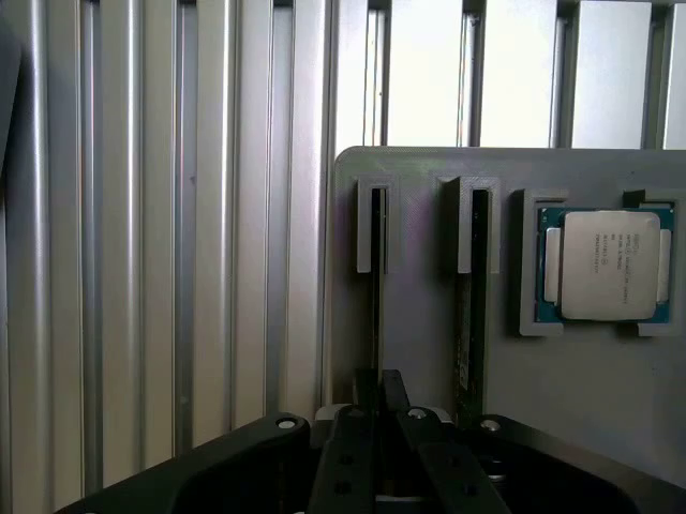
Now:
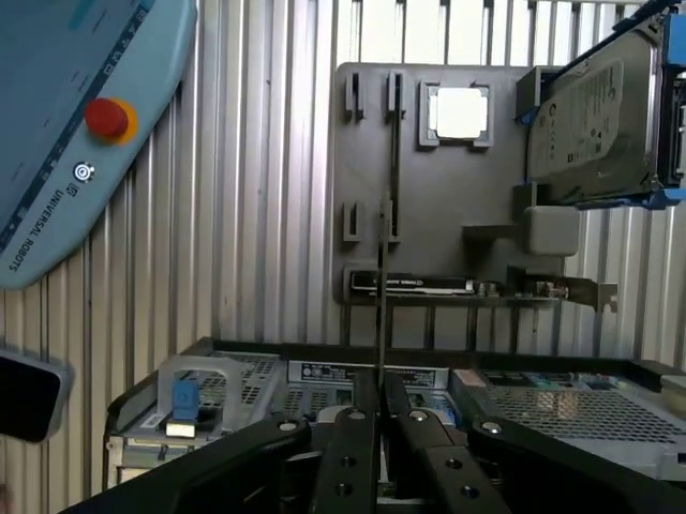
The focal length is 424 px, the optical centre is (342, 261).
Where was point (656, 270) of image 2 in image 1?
out of view
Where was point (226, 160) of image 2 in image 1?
[107, 350]
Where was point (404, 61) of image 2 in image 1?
[480, 139]
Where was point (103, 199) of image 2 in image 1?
out of view
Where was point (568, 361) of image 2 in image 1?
out of view
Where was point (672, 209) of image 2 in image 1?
out of view
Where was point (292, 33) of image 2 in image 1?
[239, 82]
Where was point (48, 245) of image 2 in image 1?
out of view
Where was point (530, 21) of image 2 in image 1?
out of view
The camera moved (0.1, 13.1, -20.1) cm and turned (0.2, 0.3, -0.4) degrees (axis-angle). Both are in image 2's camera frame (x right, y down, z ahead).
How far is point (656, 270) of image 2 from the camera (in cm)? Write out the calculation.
In image 1: out of view, so can't triangulate
Depth by eye ≈ 39.3 cm
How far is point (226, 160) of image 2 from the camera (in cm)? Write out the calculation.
In image 1: (107, 350)
Lens distortion: small
Without the rotation = (107, 350) rotated by (-0.2, -0.3, 0.4) degrees = (103, 350)
Shift in y = 350 − 160 = 190 px
Pixels from centre = 350 − 261 = 89 px
Depth = (focal length × move down − pixels from centre × move ahead) ÷ shift = (424 × 13.1 − 89 × (-20.1)) ÷ 190 = (5554.4 − (-1788.9)) ÷ 190 = 7343.3 ÷ 190 = 38.6 cm
